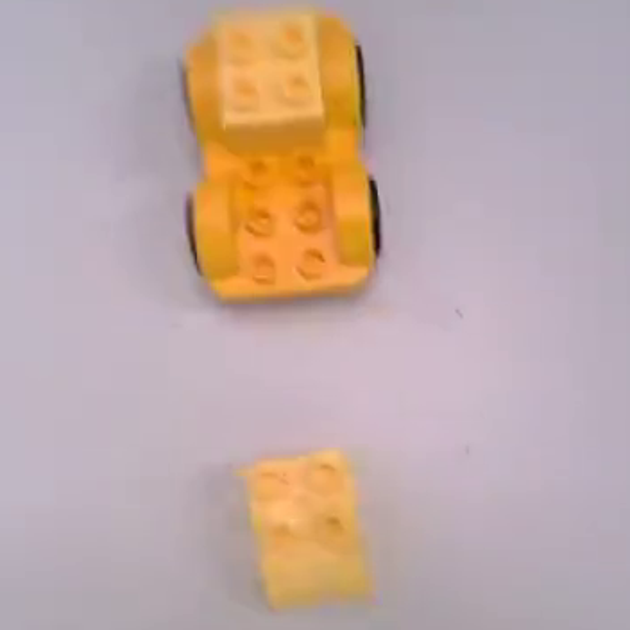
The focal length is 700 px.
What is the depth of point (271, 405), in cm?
24.0
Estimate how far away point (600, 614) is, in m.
0.226
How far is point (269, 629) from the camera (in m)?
0.229
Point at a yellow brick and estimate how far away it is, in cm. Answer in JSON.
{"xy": [308, 530], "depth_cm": 21.2}
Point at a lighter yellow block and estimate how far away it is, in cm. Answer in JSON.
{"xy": [271, 72], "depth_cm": 21.5}
